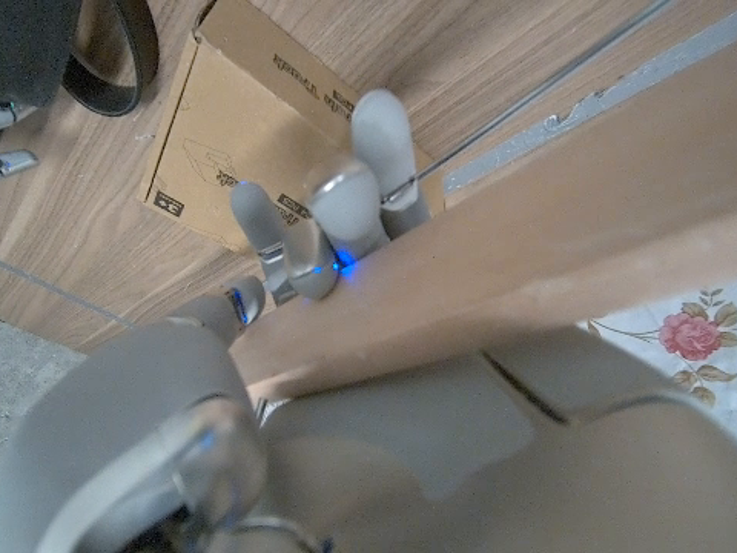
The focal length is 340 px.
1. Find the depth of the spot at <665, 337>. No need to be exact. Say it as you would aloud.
forty-two centimetres
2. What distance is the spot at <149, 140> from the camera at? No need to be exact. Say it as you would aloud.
twenty-nine centimetres
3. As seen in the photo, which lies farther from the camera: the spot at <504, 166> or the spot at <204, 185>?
the spot at <504, 166>
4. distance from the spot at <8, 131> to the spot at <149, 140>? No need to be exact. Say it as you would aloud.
thirteen centimetres
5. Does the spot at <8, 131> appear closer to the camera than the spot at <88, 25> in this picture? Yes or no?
no
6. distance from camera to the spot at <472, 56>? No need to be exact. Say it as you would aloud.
twenty-five centimetres
